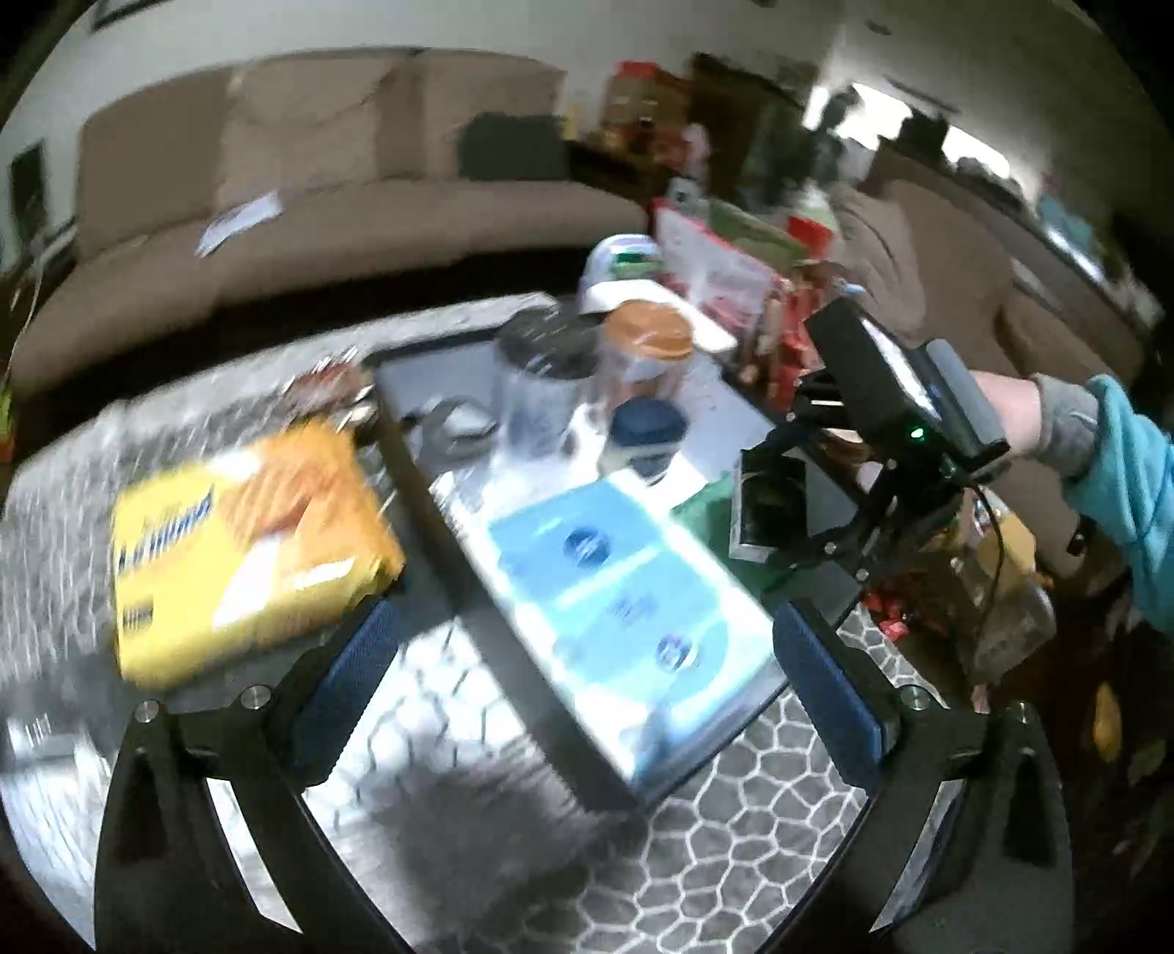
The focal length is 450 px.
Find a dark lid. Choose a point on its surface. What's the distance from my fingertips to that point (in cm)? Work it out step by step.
Where the fingertips would meet: at (583, 591), depth ≈ 13.1 cm
Dark lid: at (548, 343), depth ≈ 31.3 cm
Forward = object depth − fingertip depth = 31.3 − 13.1 = 18.2 cm
Right of the fingertips ≈ -2.5 cm
Down from the fingertips ≈ -12.7 cm
Straight-line distance = √(forward² + right² + down²) = √(18.2² + (-2.5)² + (-12.7)²) = 22.3 cm
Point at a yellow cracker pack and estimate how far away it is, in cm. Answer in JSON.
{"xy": [254, 544], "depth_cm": 22.9}
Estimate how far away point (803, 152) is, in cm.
216.6
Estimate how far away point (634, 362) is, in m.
0.377
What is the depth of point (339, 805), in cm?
18.8
